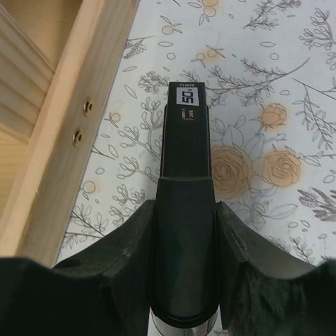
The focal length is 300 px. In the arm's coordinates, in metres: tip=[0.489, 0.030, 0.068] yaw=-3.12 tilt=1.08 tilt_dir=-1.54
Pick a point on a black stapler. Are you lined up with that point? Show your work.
Black stapler: pixel (187, 144)
Going straight down, the gripper lands at: (185, 208)
Error right in the picture ≈ 0.002 m
Error up in the picture ≈ 0.032 m
Picture right, in the arm's axes = (cos(yaw), sin(yaw)) = (cos(-3.12), sin(-3.12)) = (-1.000, -0.022)
Picture up, in the arm's axes = (-sin(yaw), cos(yaw)) = (0.022, -1.000)
Move = error right × picture right + error up × picture up = 0.002 × (-1.000, -0.022) + 0.032 × (0.022, -1.000) = (-0.001, -0.032) m
Goal = tip + move = (0.489, 0.030) + (-0.001, -0.032) = (0.488, -0.002) m
Distance to move = √((-0.001)² + (-0.032)²) = 0.032 m
Lined up (within 0.02 m)? 0.032 ≥ 0.02, so no
